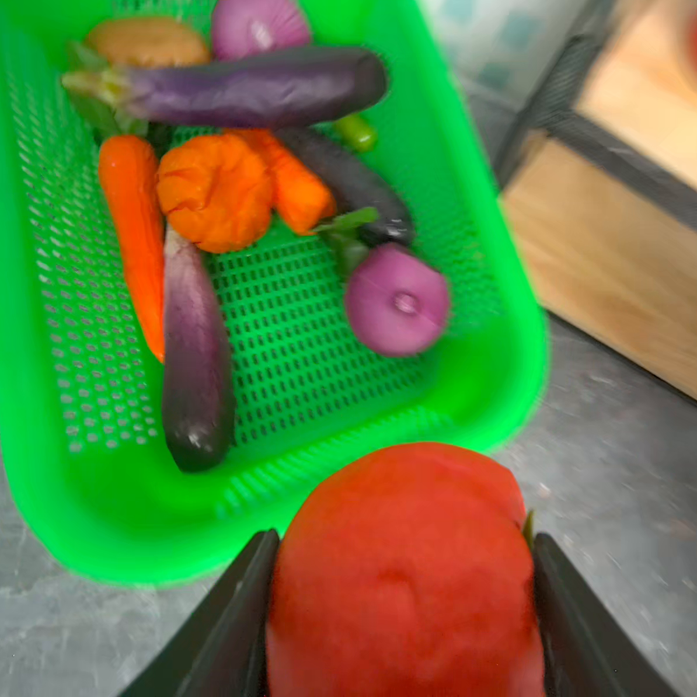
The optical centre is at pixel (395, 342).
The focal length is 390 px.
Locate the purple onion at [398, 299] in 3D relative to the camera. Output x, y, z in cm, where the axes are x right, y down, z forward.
-0.3, -2.1, 24.7
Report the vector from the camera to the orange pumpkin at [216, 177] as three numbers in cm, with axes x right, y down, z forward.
-11.8, -9.2, 24.5
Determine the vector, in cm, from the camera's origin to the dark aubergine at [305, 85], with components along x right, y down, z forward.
-6.8, -16.1, 27.0
